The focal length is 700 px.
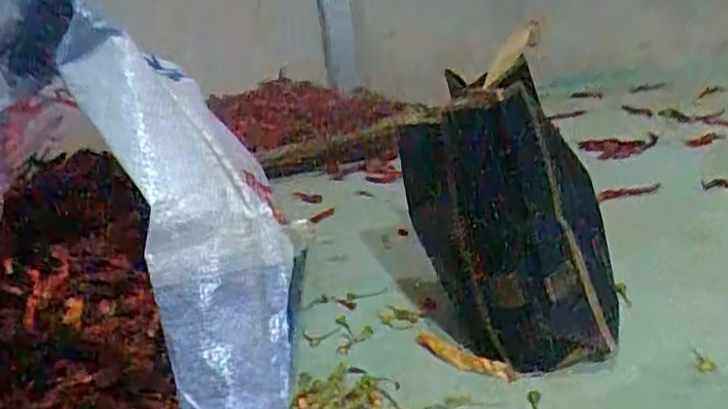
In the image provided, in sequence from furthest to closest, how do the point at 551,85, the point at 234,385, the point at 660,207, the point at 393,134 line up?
1. the point at 551,85
2. the point at 393,134
3. the point at 660,207
4. the point at 234,385

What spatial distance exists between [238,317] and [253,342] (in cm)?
1.6

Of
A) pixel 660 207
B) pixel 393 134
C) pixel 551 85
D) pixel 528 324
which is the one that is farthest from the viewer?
pixel 551 85

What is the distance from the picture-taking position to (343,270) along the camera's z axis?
3.015 feet

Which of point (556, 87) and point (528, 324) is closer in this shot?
point (528, 324)

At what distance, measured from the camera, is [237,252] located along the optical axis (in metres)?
0.356

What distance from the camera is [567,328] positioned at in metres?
0.629

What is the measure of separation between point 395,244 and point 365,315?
22.2 centimetres

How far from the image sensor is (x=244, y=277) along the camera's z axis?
0.356 m

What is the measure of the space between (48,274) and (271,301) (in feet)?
0.963

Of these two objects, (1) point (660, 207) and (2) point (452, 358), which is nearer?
(2) point (452, 358)

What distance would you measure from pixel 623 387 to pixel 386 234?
456 mm

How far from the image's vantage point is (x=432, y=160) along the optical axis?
0.661 m

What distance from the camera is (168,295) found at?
345mm

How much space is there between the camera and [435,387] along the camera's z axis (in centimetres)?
62.3

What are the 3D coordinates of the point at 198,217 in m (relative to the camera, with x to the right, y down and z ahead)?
(-0.082, 0.006, 0.349)

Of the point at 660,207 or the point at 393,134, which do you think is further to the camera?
the point at 393,134

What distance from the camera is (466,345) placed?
2.244ft

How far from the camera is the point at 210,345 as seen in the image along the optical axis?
1.121 feet

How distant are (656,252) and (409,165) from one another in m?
0.420

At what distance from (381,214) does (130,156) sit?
68.5 centimetres

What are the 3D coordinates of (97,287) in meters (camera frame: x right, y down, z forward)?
(-0.218, 0.068, 0.574)

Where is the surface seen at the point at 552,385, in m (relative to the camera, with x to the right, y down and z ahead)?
(0.165, 0.159, 0.614)
